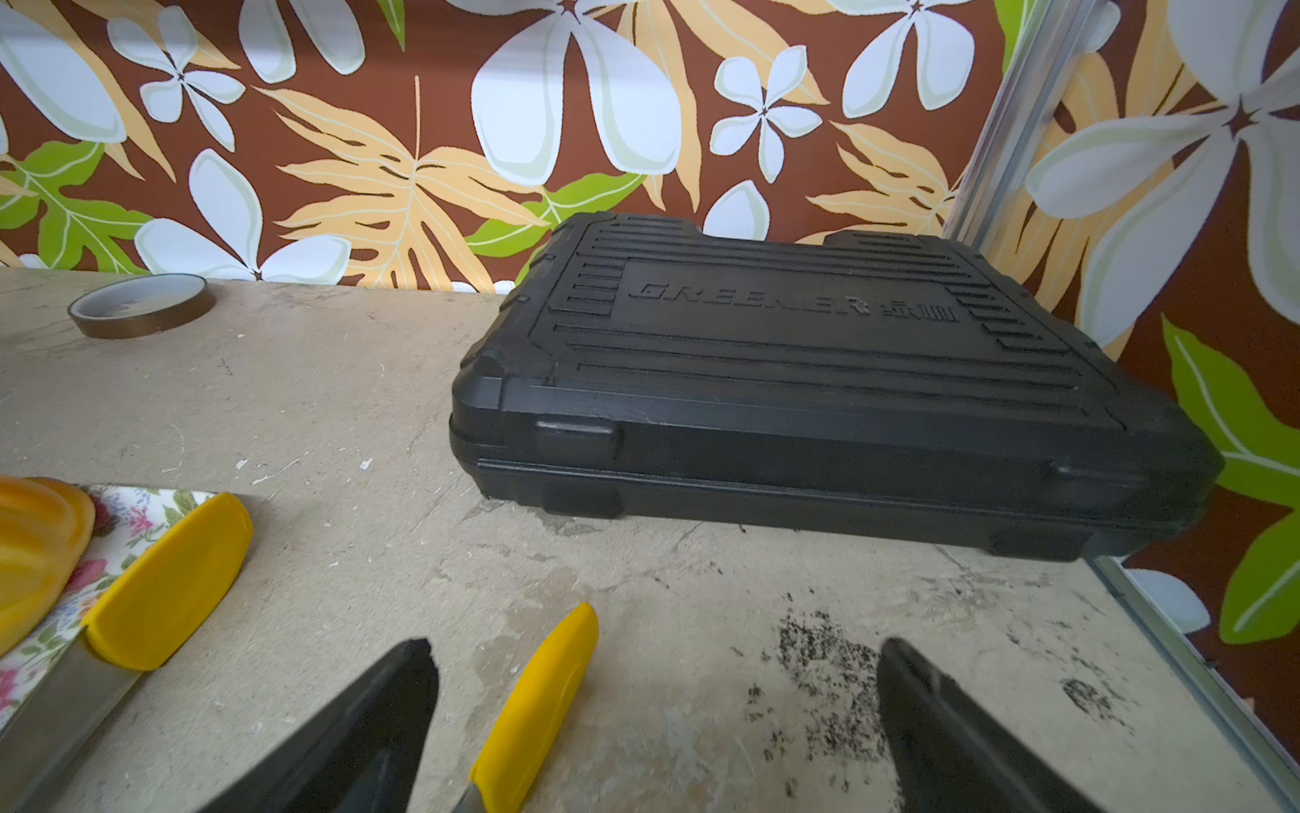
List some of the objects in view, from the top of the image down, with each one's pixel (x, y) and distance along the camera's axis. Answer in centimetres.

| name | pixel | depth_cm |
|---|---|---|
| brown tape roll | [141, 306] | 38.8 |
| black plastic tool case | [886, 385] | 22.7 |
| yellow plastic object | [158, 603] | 18.1 |
| yellow plastic object | [515, 750] | 14.2 |

